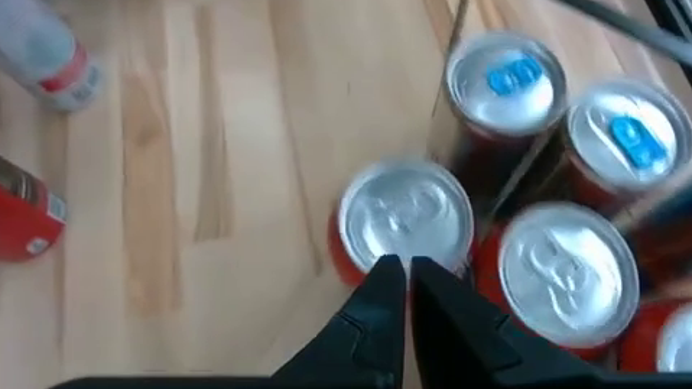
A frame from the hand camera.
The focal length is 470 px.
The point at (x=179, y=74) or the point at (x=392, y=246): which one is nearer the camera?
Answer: point at (x=392, y=246)
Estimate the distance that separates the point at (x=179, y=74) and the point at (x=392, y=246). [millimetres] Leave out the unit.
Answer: 318
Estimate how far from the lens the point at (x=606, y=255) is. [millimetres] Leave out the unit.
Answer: 179
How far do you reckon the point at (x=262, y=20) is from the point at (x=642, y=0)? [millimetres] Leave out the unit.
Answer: 362
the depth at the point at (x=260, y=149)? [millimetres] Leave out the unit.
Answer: 393
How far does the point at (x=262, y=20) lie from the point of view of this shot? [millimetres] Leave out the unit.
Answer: 444
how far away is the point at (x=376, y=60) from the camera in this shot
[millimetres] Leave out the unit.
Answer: 421
